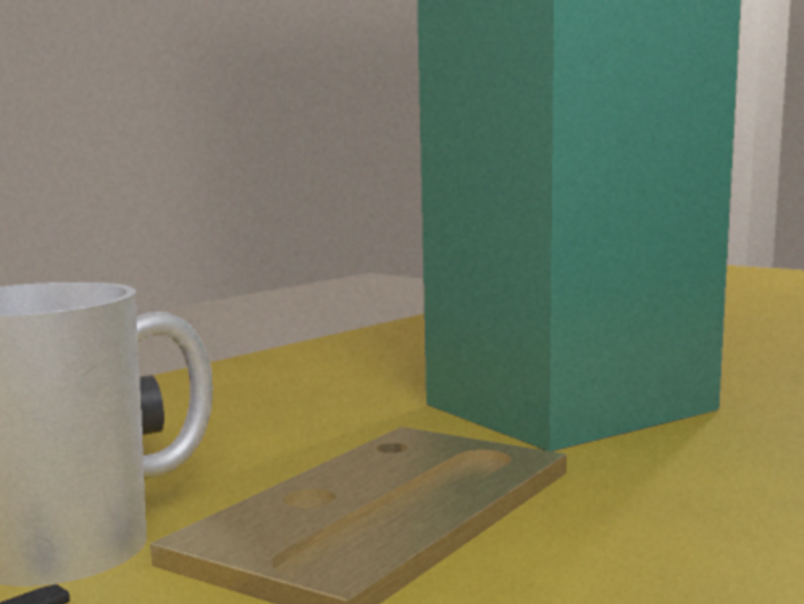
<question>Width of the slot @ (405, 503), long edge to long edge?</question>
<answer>2.7 centimetres</answer>
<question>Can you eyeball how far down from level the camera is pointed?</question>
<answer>10 degrees</answer>
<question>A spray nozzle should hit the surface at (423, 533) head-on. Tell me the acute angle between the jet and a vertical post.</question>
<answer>0 degrees</answer>
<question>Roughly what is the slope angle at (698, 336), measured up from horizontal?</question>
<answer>90 degrees</answer>
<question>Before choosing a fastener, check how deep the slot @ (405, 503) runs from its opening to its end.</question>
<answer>0.5 centimetres</answer>
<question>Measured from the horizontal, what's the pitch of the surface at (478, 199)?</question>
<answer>90 degrees</answer>
